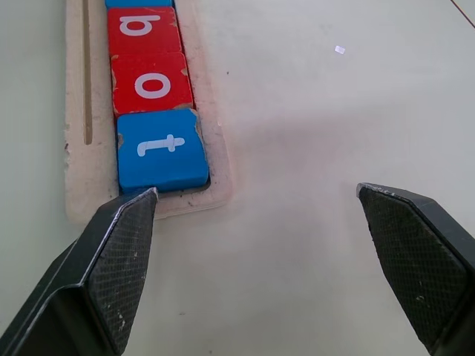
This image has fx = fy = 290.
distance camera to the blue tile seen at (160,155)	4.2 in
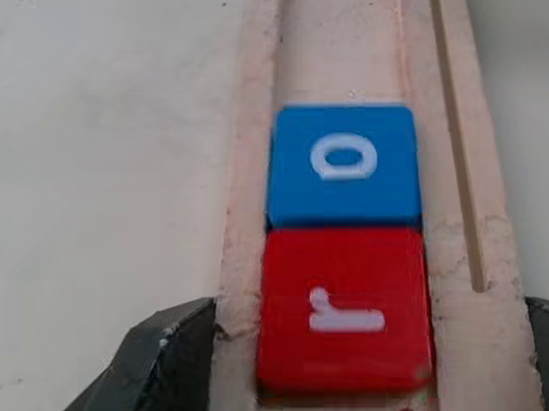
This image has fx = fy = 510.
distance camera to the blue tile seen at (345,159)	4.2 in
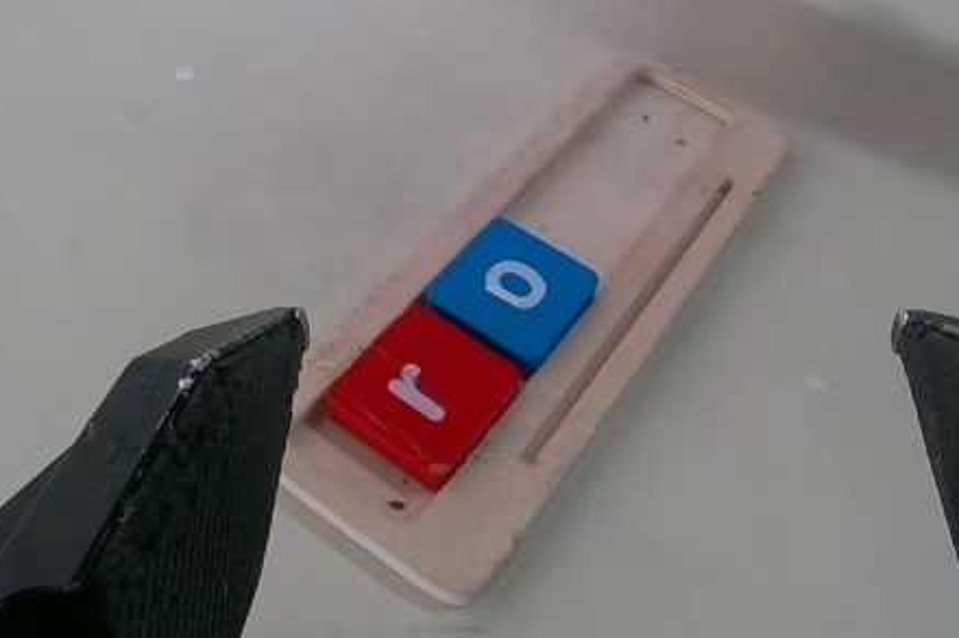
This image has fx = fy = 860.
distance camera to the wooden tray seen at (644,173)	9.4 in
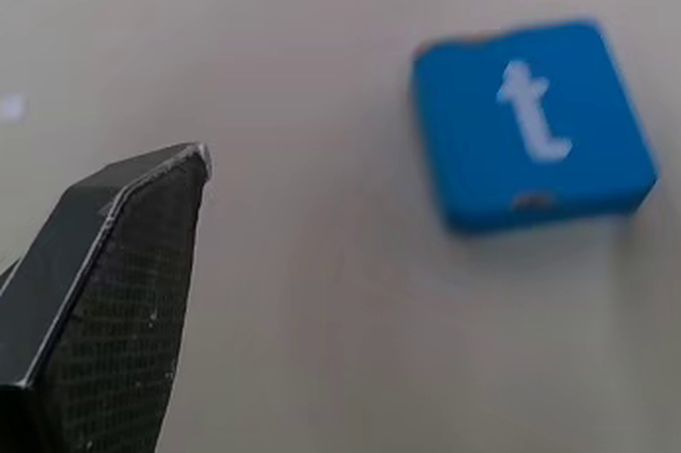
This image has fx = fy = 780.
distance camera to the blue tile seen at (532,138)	4.1 in
